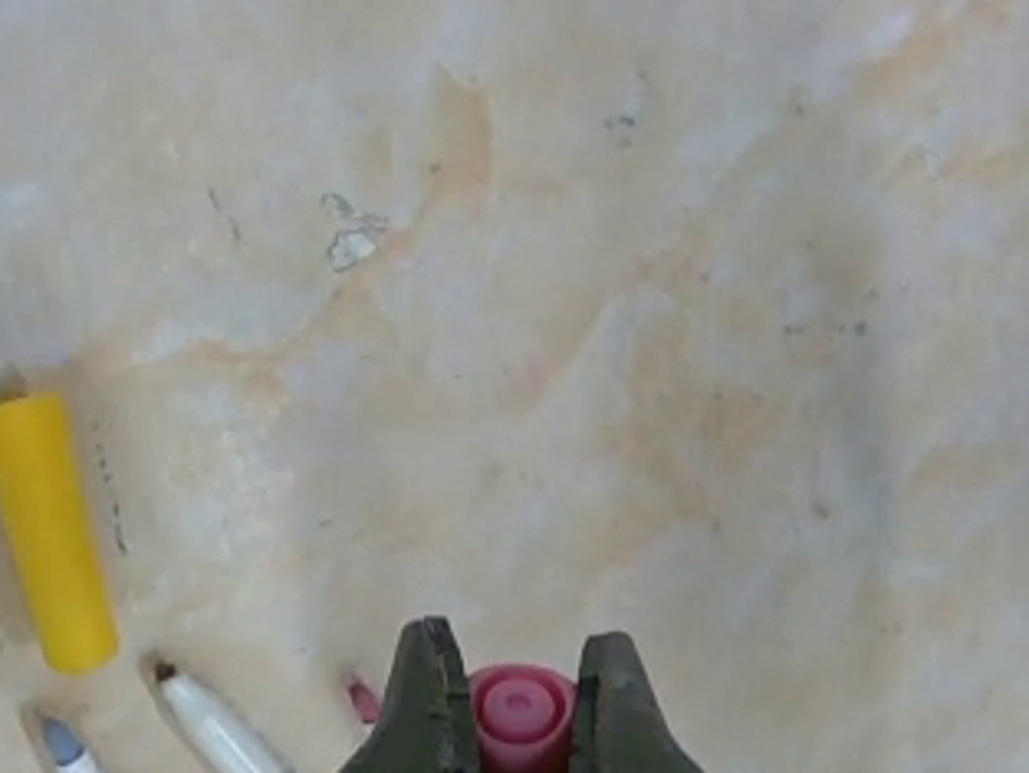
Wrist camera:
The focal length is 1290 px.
Prompt: What is the real-world size of the yellow cap at (31,455) at its longest?
A: 2cm
B: 4cm
C: 1cm
D: 3cm
Response: B

Prompt: How wide is the yellow cap at (31,455) where the fingers would close on it? In cm, please. Roughly is fine.
Response: 1cm

